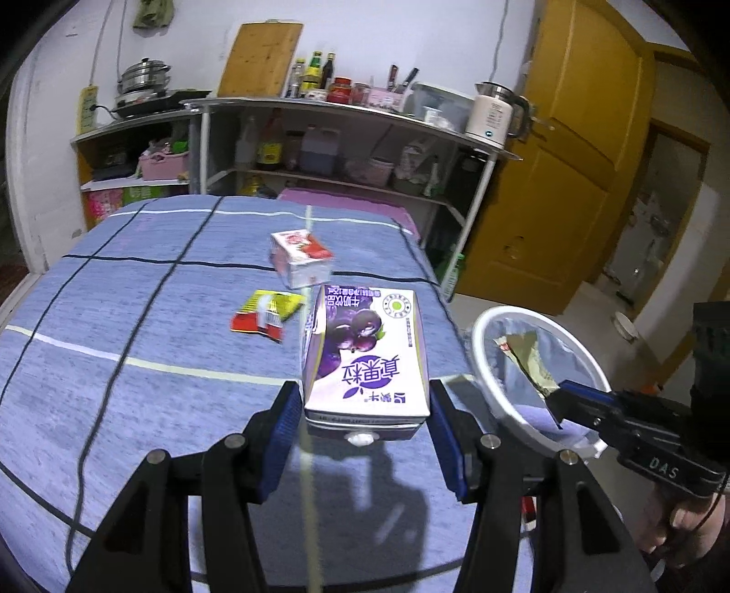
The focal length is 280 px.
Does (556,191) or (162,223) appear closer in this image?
(162,223)

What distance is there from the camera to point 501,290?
1.306 metres

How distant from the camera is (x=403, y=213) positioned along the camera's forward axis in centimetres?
111.1

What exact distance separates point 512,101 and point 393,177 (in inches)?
24.79

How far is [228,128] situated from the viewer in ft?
2.882

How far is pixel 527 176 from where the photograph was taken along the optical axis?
931 mm

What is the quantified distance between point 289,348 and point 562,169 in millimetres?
1329

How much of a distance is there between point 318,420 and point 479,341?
9.55 inches

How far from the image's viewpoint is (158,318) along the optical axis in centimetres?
22.2

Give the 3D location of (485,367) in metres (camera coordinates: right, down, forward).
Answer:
(0.127, 0.055, 0.264)

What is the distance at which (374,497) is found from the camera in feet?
0.506

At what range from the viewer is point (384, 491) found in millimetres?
158

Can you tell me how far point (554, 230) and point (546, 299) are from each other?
0.429m

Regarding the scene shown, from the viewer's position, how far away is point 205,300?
0.255 m

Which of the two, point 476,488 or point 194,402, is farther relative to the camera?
point 194,402

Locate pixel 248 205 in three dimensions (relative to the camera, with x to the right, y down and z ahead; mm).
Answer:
(-197, -190, 438)

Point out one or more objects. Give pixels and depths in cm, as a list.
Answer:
- bin [484, 374]: 25.6 cm
- counter [137, 319]: 21.3 cm
- purple carton [365, 356]: 11.8 cm
- kettle [495, 114]: 67.6 cm

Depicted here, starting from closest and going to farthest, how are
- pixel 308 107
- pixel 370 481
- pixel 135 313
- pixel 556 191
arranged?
pixel 370 481 < pixel 135 313 < pixel 308 107 < pixel 556 191
